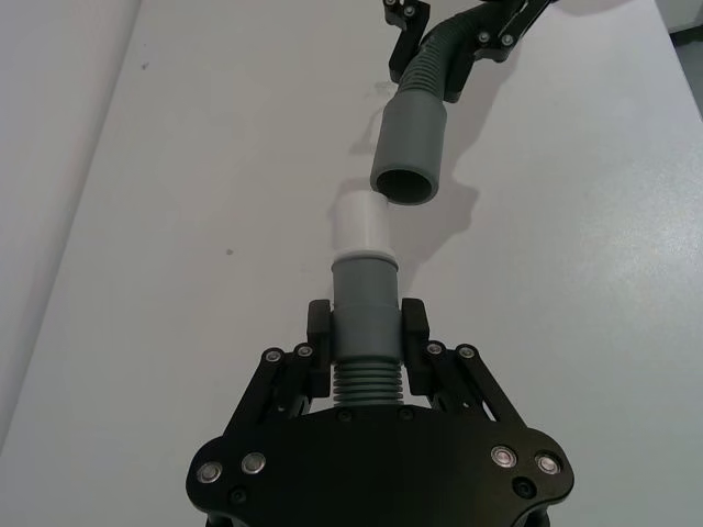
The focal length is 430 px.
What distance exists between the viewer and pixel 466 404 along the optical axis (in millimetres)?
116

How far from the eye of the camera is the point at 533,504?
0.267 feet

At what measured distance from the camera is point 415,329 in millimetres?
143

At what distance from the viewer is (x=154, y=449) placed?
241mm

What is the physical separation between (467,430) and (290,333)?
18.1cm

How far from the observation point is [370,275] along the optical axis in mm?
148

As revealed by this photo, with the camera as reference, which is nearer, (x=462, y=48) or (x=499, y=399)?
(x=499, y=399)

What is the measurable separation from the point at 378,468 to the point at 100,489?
22.1cm

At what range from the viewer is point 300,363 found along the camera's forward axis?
13.1cm

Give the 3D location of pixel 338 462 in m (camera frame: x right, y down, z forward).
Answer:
(-0.002, 0.040, 0.088)

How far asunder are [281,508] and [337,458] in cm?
1.4

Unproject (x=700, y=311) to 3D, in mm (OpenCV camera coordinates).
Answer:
(185, 24, 226)

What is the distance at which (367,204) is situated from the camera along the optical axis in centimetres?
15.9

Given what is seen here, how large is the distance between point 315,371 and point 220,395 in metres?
0.143

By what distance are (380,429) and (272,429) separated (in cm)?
2.4

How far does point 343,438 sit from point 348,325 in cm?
5.2

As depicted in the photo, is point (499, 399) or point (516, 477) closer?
point (516, 477)

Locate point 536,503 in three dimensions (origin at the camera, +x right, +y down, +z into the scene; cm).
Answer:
(3.5, 4.5, 8.2)

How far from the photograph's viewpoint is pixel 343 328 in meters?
0.143

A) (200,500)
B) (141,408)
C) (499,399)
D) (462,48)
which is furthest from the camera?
(141,408)

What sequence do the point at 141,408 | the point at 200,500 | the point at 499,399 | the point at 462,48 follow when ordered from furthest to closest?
the point at 141,408
the point at 462,48
the point at 499,399
the point at 200,500

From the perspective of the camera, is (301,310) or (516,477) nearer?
(516,477)

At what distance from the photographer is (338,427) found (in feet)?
0.316
